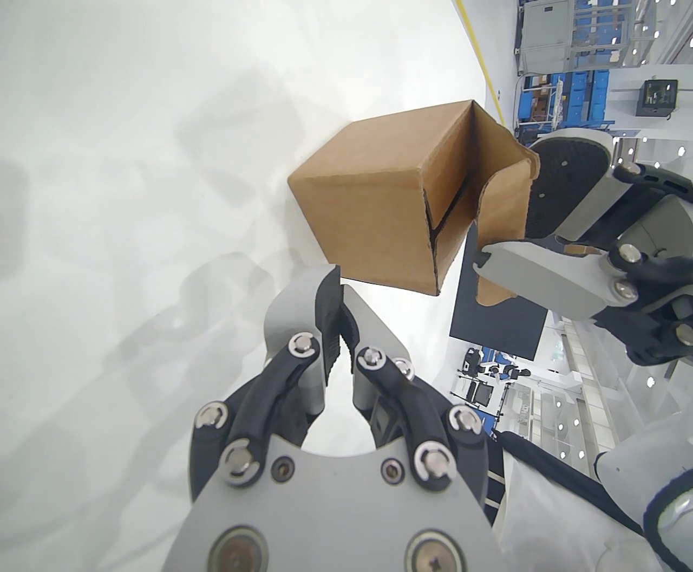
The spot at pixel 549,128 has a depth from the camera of 5134mm.
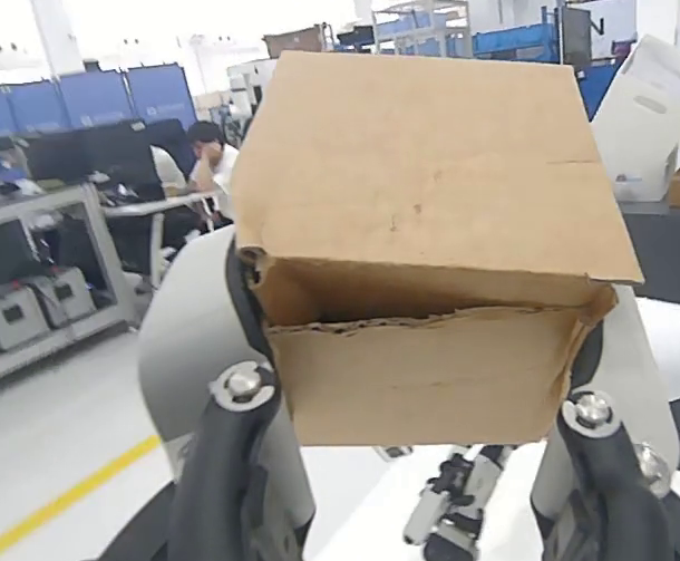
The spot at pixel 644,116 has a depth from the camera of 1117mm.
